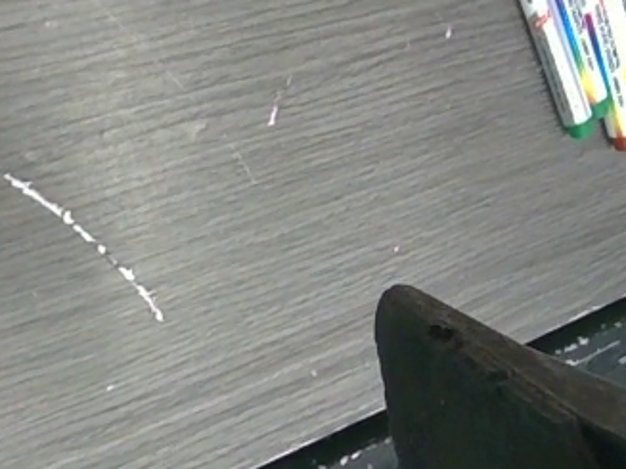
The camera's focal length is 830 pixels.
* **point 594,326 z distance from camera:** 0.383 meters
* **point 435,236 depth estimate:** 0.316 meters
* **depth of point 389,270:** 0.305 meters
